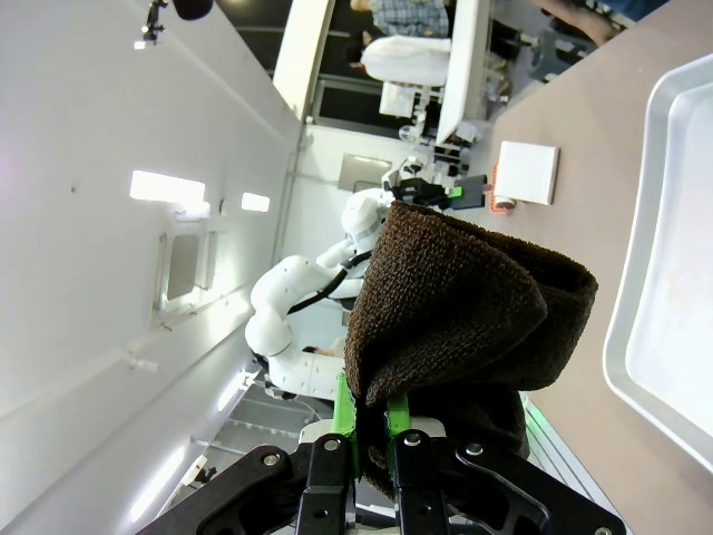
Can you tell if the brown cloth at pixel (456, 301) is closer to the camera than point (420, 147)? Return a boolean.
true

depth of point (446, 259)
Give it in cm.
11.3 cm

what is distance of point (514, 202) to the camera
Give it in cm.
86.7 cm

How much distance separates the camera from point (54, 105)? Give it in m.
1.402 m

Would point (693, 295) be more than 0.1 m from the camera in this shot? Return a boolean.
true

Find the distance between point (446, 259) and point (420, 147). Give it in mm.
5829 mm

